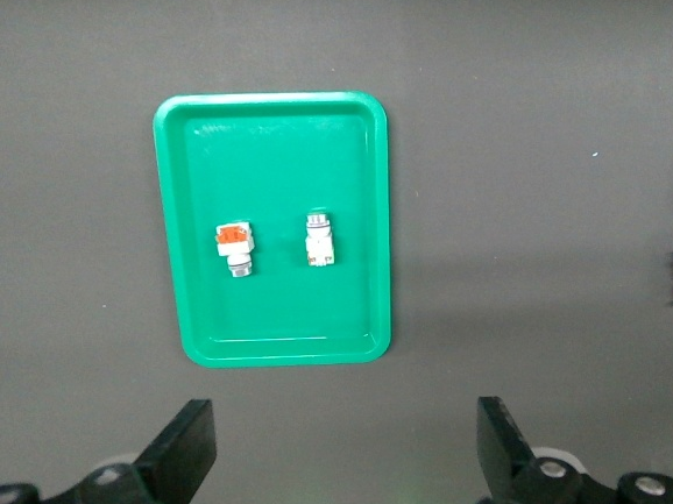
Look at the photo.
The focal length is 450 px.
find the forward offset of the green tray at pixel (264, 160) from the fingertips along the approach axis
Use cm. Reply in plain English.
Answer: The remaining forward travel before the fingers are even with the green tray at pixel (264, 160) is 39.3 centimeters.
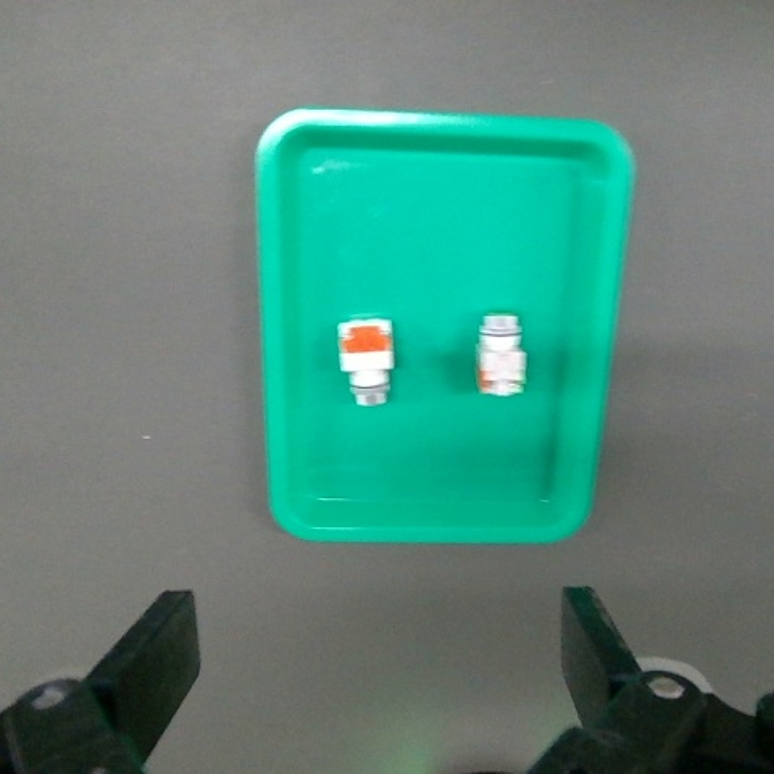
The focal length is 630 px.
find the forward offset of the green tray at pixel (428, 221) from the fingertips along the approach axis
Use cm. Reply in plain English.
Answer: The remaining forward travel before the fingers are even with the green tray at pixel (428, 221) is 32.3 centimeters.
